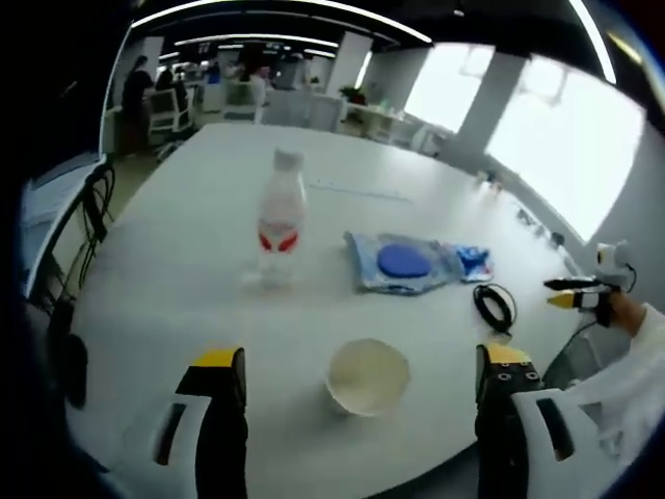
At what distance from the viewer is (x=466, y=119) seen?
2408mm

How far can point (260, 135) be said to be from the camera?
2.301 feet

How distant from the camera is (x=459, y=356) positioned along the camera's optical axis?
28.5 cm

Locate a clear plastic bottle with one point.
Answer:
(281,213)

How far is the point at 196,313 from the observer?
0.707 feet

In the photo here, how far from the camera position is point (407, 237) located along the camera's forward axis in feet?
1.44

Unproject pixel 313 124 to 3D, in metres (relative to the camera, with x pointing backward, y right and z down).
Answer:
(-1.158, -0.247, -0.801)

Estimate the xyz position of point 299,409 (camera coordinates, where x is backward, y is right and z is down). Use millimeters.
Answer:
(-184, -56, 159)

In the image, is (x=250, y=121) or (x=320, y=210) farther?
(x=250, y=121)

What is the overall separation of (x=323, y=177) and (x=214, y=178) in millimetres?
285

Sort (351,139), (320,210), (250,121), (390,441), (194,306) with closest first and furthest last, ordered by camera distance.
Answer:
(390,441)
(194,306)
(320,210)
(351,139)
(250,121)

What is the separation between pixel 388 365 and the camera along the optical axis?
0.598 ft

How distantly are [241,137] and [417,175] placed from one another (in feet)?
2.29

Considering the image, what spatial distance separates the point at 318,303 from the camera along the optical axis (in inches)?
11.34

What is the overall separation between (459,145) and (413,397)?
3.26m

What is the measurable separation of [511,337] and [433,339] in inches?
8.28

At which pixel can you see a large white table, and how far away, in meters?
[187, 270], 0.249 meters

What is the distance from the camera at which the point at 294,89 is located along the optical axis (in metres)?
1.95

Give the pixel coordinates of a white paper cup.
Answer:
(368,376)

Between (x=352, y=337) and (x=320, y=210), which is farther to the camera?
(x=320, y=210)
